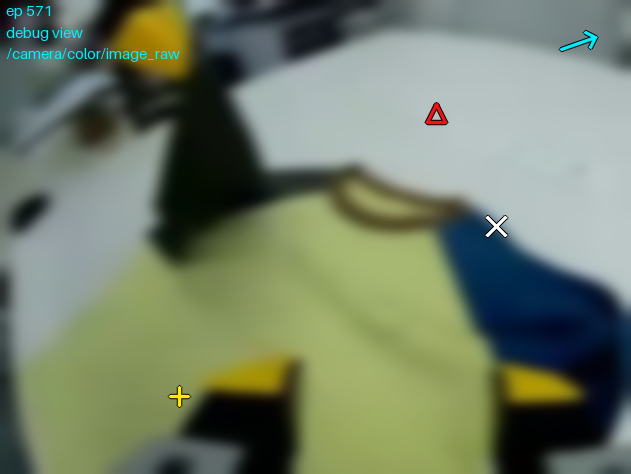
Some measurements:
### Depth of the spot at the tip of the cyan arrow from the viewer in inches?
~58.7 in

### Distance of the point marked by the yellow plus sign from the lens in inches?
~8.7 in

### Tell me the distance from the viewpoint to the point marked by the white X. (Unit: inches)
~10.4 in

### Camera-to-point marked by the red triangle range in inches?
~18.0 in

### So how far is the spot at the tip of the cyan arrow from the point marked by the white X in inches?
~95.3 in

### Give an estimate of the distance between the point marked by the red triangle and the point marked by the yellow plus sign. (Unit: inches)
~18.1 in

